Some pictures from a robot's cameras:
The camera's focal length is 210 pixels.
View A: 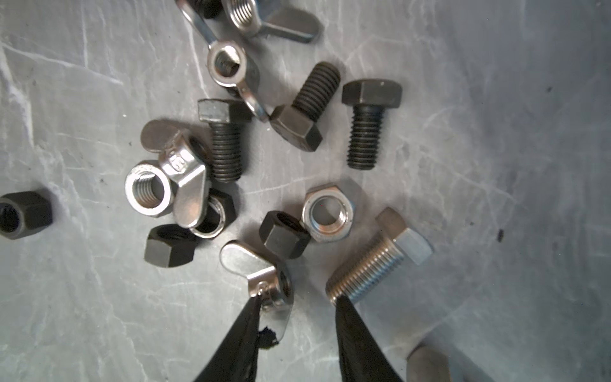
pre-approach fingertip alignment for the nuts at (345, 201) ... 2.2 cm right / 3.8 cm up
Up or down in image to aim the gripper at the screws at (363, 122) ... up
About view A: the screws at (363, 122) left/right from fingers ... 2.8 cm right
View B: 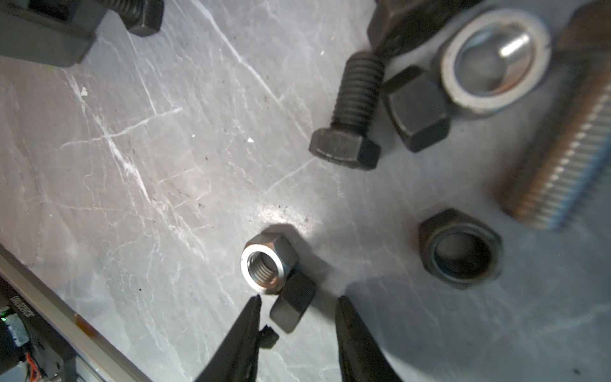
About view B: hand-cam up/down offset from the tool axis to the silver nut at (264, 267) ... 0.7 cm up
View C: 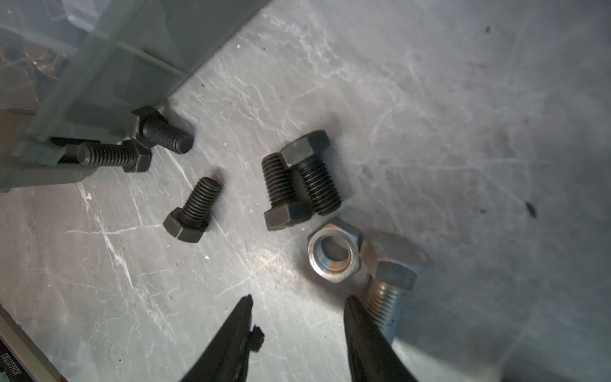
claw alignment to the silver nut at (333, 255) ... 1.9 cm right / 0.9 cm up
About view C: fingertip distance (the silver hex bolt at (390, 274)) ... 4.3 cm
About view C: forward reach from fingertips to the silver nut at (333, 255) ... 2.0 cm
